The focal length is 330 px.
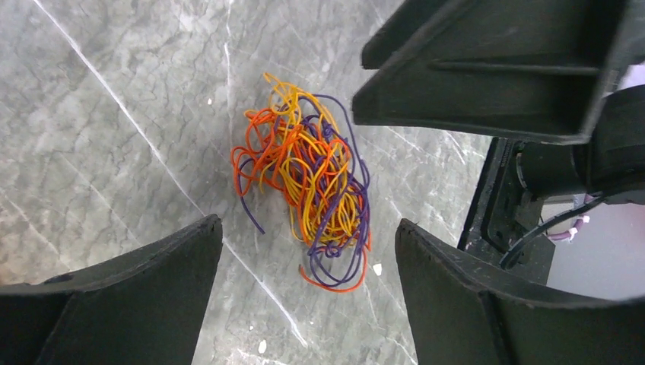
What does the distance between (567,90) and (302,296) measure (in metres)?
0.197

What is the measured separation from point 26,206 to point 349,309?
0.706 feet

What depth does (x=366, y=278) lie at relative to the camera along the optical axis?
0.864ft

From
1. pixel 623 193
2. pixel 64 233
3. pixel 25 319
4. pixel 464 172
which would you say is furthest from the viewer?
pixel 464 172

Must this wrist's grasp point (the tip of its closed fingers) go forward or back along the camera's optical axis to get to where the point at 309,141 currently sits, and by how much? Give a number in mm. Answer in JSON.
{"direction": "forward", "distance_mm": 68}

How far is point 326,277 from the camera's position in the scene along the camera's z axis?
0.815 ft

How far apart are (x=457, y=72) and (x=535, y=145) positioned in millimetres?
275

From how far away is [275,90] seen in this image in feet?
0.824

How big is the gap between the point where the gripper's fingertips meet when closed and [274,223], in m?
0.092

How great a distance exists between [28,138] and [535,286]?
0.244 meters

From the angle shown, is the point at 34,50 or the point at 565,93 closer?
the point at 565,93

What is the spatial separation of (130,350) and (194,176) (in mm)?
151

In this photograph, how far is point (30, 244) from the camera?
0.577 feet

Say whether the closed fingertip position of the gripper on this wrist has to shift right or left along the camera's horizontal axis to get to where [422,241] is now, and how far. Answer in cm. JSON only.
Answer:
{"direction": "right", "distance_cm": 4.0}

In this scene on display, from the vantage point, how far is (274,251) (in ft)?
0.767

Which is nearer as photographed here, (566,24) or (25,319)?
(25,319)

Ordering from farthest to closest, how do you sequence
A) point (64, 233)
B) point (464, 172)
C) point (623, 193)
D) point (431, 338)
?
point (464, 172) → point (623, 193) → point (64, 233) → point (431, 338)

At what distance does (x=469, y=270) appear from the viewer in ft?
0.286

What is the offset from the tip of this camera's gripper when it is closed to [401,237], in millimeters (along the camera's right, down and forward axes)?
(39, 4, -14)

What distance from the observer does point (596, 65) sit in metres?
0.097

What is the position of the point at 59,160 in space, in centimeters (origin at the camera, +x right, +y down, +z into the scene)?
(-15.0, -1.4, 18.6)

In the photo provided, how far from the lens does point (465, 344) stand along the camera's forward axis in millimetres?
76

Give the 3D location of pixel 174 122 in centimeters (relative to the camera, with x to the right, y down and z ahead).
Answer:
(-9.7, -4.1, 21.6)

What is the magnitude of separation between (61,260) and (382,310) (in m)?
0.221

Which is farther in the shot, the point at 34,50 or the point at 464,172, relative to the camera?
the point at 464,172

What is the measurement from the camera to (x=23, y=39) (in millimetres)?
187

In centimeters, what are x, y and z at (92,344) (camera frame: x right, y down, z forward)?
(-4.6, 3.2, 6.6)
